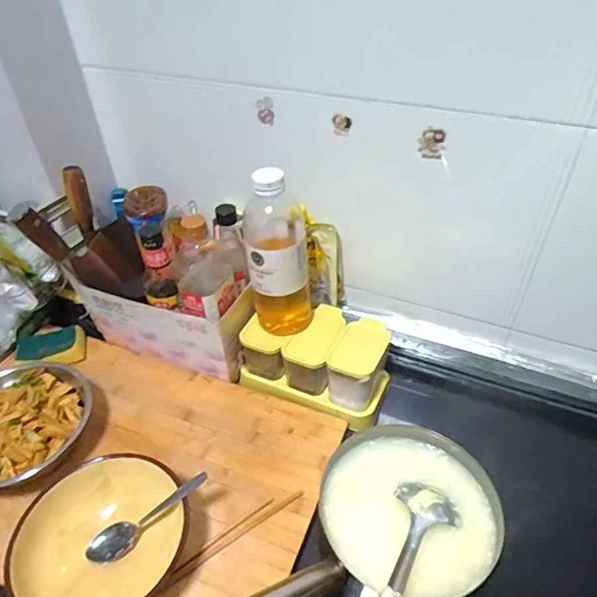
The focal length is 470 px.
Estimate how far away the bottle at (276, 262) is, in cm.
64.7
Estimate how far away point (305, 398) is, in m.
0.67
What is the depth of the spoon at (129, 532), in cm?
53.1
